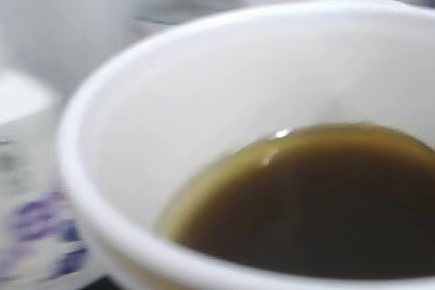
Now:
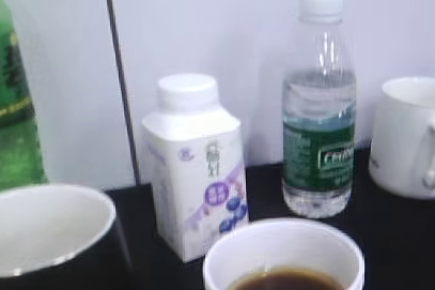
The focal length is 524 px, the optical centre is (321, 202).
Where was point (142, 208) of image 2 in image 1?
out of view
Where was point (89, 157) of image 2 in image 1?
out of view
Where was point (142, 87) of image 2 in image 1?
out of view
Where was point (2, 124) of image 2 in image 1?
out of view
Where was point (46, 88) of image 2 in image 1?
out of view
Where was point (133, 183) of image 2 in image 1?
out of view
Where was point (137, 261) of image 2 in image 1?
out of view
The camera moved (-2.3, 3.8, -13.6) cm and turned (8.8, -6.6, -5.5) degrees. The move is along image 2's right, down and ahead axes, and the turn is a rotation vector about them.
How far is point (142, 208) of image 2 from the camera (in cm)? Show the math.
In image 1: out of view, so can't triangulate
Depth ~ 43.7 cm
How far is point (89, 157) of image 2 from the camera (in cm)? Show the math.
In image 1: out of view, so can't triangulate
Depth ~ 44.1 cm
